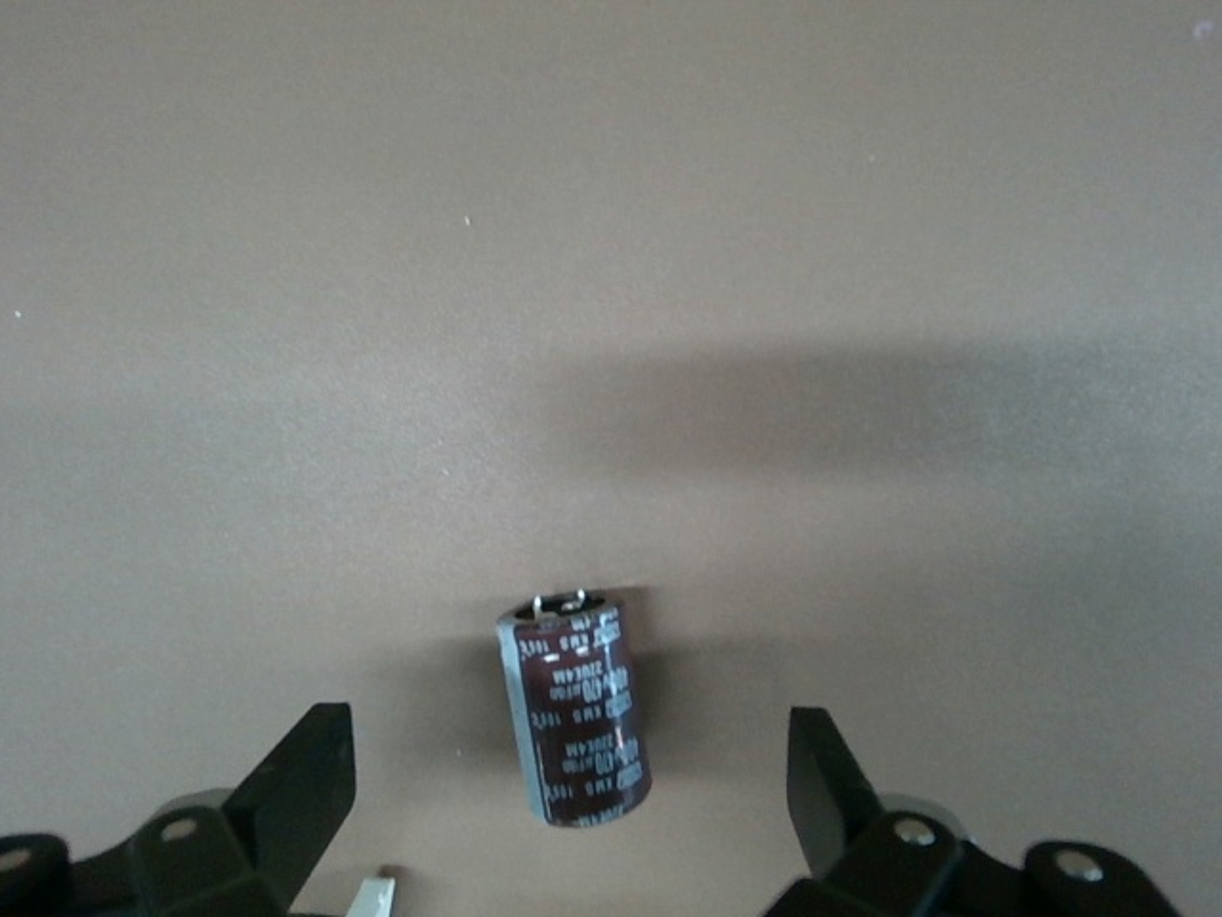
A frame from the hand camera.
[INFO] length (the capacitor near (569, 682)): 5.1 centimetres
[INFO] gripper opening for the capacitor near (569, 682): 2.7 centimetres
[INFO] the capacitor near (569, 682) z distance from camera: 15.9 centimetres
